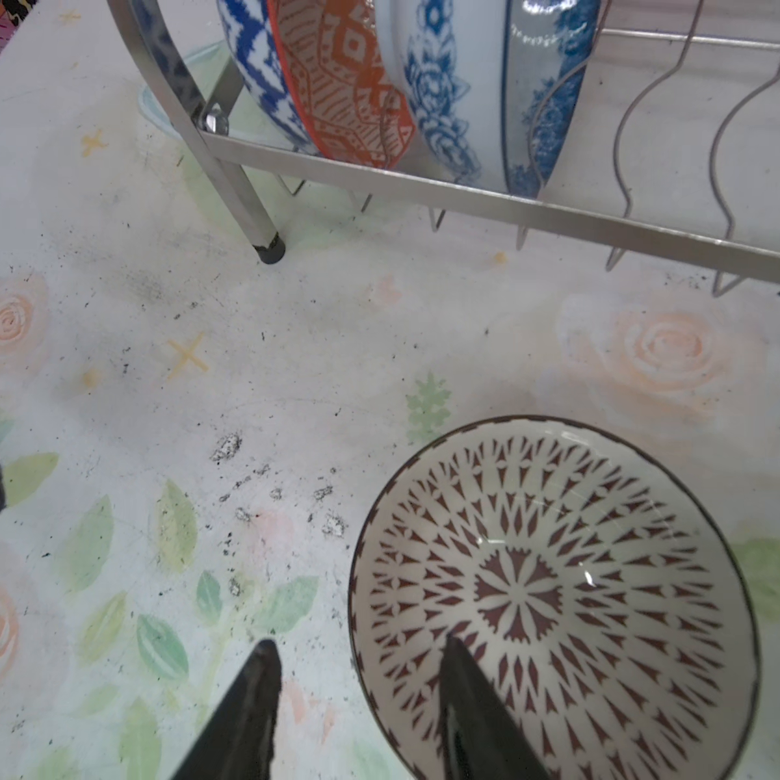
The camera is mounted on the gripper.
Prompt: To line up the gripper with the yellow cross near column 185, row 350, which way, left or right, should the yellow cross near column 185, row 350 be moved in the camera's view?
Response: right

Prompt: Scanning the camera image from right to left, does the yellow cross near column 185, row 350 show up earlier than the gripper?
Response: no

